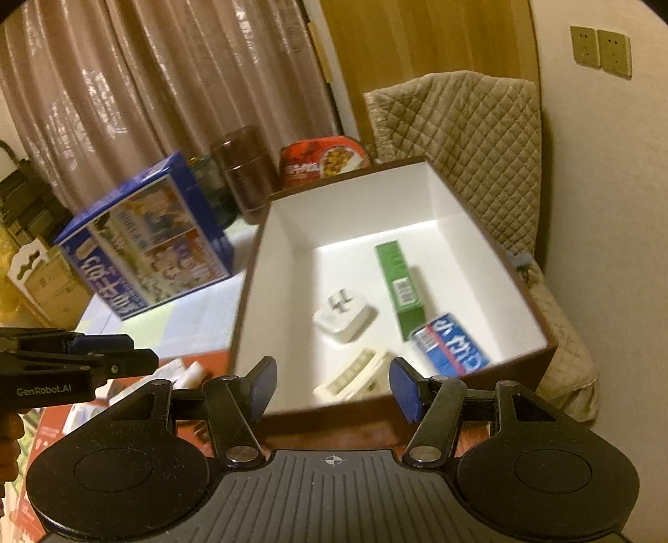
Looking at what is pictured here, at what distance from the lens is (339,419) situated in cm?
20.3

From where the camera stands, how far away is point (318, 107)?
1310 mm

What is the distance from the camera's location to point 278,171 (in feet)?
2.07

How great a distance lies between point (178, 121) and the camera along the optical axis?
124.2 cm

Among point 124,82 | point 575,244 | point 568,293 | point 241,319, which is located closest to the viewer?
point 241,319

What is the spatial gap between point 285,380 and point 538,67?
87.4 centimetres

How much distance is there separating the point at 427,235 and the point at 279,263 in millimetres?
226

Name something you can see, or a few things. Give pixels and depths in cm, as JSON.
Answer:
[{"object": "tall blue cereal box", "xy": [146, 251], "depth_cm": 45.5}, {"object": "blue packet", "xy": [451, 345], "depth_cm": 28.7}, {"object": "white ribbed clip", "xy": [355, 376], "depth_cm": 31.5}, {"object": "green carton", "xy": [401, 288], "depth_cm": 32.7}, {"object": "white plug adapter", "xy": [345, 313], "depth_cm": 36.3}]

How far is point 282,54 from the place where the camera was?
1.12 metres

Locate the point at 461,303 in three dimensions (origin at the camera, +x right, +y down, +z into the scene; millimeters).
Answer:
(157, 17, 357)

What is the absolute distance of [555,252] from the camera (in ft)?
2.40

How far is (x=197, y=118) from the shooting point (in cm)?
126.4

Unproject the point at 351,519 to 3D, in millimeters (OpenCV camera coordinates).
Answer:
(3, 37, 41)

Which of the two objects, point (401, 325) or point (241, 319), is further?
point (401, 325)

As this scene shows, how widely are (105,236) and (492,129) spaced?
0.79 meters

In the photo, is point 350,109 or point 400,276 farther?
point 350,109

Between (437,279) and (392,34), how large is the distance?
518mm

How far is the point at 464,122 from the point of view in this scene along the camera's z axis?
563 millimetres
